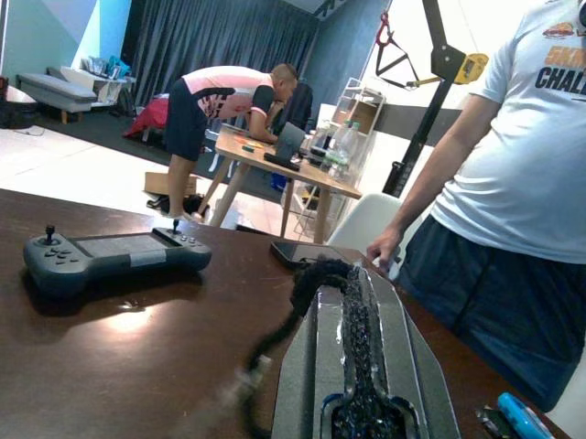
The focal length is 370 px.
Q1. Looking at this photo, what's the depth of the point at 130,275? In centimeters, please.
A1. 45.0

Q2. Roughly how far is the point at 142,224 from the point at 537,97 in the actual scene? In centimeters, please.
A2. 79.6

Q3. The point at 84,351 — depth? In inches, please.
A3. 12.6

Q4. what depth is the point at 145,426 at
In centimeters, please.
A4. 27.6

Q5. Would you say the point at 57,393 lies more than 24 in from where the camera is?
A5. no

